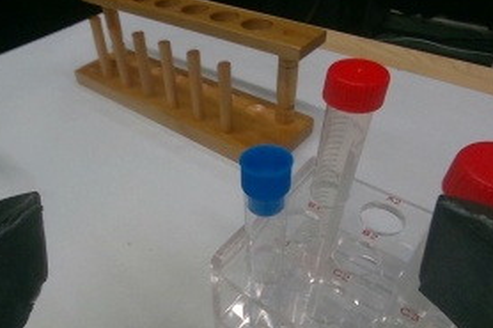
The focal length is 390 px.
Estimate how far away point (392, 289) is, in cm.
13.6
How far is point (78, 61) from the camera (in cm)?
45.1
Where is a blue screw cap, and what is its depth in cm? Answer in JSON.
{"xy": [265, 158], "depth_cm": 11.9}
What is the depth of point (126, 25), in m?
0.514
